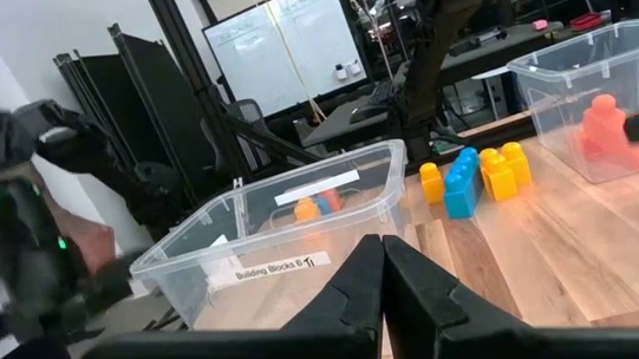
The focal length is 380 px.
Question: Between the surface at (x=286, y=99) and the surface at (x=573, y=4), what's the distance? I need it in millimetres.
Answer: ~2844 mm.

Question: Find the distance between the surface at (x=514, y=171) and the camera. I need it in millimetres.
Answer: ~524 mm.

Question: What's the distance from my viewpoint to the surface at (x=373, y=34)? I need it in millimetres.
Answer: ~3546 mm.

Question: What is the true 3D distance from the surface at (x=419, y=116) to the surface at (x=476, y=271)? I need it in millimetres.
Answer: ~363 mm.

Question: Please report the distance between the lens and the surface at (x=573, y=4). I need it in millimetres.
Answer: ~3425 mm.

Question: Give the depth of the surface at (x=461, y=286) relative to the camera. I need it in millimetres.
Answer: ~72 mm.

